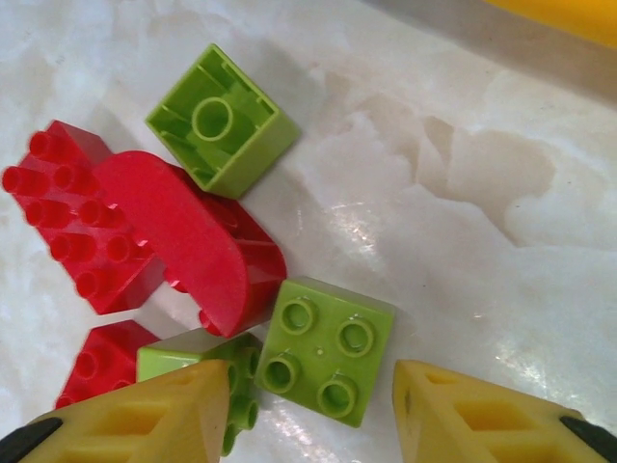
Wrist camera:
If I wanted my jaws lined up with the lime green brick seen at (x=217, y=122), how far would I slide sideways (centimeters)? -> left by 2.8
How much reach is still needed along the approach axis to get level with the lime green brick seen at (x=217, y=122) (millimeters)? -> 50
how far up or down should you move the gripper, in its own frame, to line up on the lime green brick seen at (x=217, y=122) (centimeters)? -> up by 5.3
